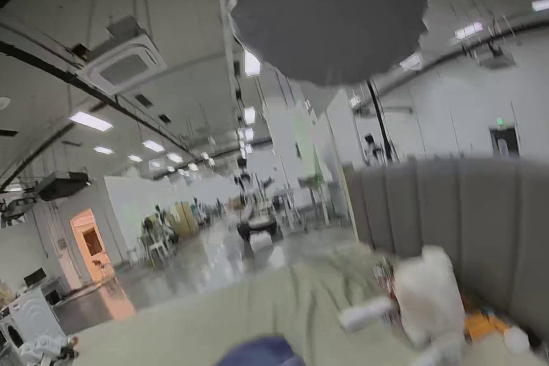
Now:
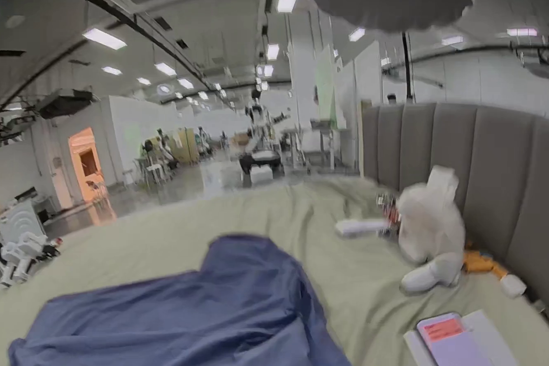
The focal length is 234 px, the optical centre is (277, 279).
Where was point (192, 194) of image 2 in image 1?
[199, 268]
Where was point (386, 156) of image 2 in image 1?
[376, 221]
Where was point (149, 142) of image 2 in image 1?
[148, 220]
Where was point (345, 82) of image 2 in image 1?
[322, 136]
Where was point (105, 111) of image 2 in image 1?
[102, 192]
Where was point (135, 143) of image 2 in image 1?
[135, 221]
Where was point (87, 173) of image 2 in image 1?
[92, 252]
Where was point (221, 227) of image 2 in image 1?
[231, 326]
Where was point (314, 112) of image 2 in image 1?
[300, 170]
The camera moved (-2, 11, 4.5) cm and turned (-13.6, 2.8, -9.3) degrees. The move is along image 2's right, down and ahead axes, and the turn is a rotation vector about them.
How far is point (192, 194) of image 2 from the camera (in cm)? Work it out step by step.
In image 1: (199, 268)
Lens distortion: too large to triangulate
Depth ≈ 335.6 cm
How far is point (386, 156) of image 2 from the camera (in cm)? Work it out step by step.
In image 1: (376, 221)
Lens distortion: too large to triangulate
Depth ≈ 75.8 cm
